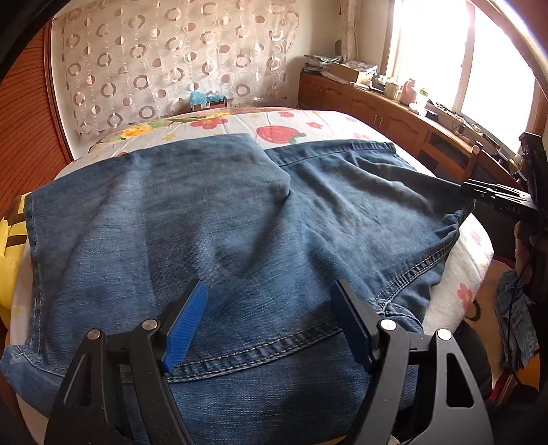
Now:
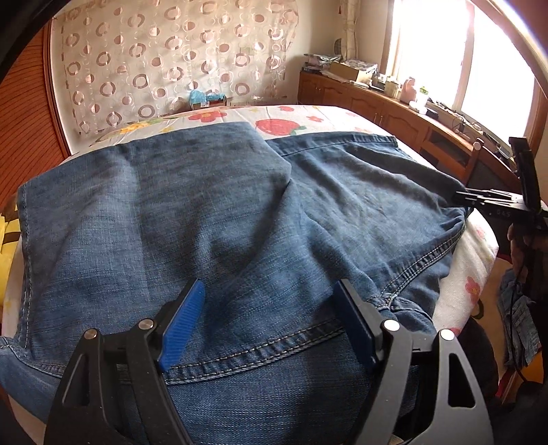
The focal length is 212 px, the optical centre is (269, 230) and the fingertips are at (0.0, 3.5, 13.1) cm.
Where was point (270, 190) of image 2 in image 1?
[270, 200]
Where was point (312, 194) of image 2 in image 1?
[311, 205]
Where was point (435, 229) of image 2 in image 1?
[429, 237]
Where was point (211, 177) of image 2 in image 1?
[214, 186]
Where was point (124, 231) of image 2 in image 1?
[130, 239]
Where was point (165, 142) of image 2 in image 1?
[169, 151]
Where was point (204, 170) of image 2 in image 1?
[207, 180]
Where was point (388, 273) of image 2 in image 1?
[381, 281]
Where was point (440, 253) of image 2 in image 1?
[432, 262]
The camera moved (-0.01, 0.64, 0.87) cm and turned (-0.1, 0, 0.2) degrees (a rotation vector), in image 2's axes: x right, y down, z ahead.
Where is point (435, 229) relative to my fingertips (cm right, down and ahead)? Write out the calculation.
Same point in image 1: (429, 237)
Lens distortion: too large to triangulate
Depth ≈ 17.8 cm
Right of the camera ≈ 18.0 cm
Down from the camera ≈ -0.1 cm
Offset = (right, down, depth) − fingertips = (18.0, -0.1, 17.8) − (0.0, 3.5, 13.1) = (18.0, -3.6, 4.7) cm
Is that point where the fingertips would close? no
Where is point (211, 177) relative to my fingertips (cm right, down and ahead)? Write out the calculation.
Same point in image 1: (214, 186)
Lens distortion: small
With the camera's turn undone = (214, 186) rotated by (0.1, 0, -0.2) degrees = (214, 186)
Disparity in y = 186 − 177 = 9 px, too small to triangulate
Depth ≈ 14.8 cm
Right of the camera ≈ -4.2 cm
Down from the camera ≈ -3.9 cm
Offset = (right, down, depth) − fingertips = (-4.2, -3.9, 14.8) − (0.0, 3.5, 13.1) = (-4.2, -7.4, 1.7) cm
Is that point where the fingertips would close? no
